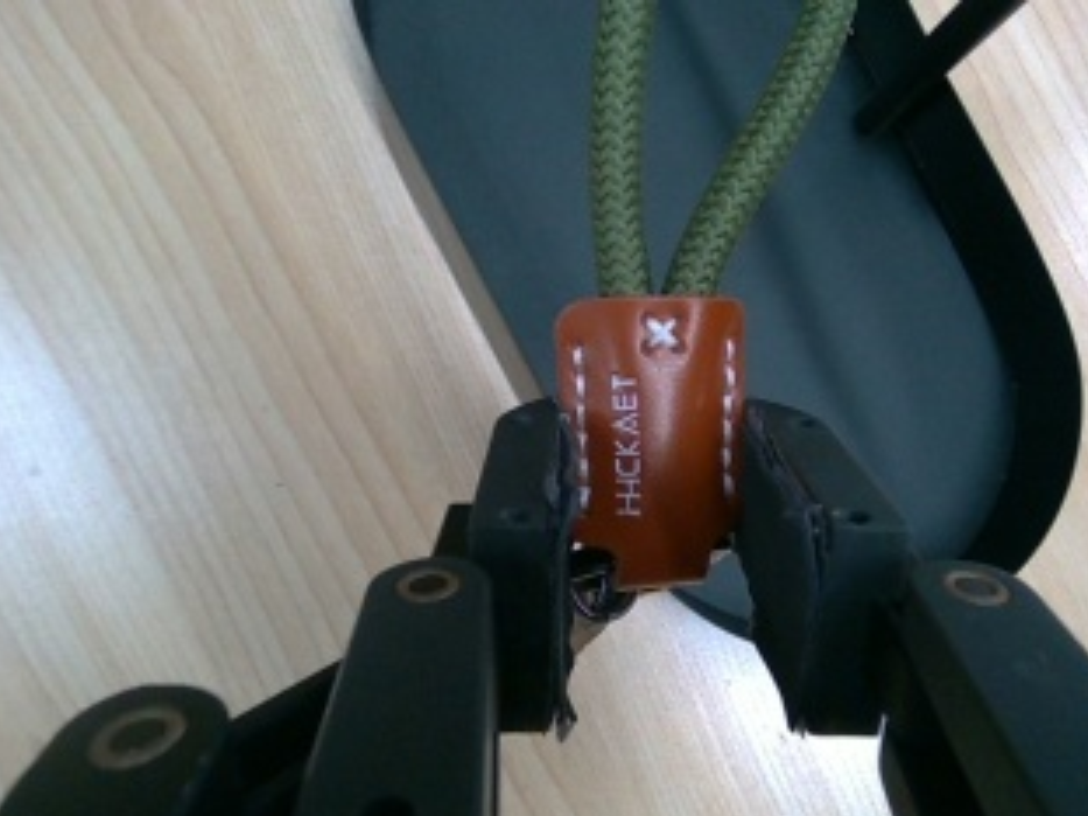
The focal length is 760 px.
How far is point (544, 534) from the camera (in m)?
0.074
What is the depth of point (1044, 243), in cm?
26.4
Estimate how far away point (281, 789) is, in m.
0.062
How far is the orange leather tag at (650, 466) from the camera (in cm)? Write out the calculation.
Physical size ≈ 3.7 cm
Opposite edges: (650, 299), (650, 586)
Size in the image = 586 − 299 = 287 px
Depth = focal length × physical size ÷ size in the image = 760 × 3.7 ÷ 287 = 9.8 cm
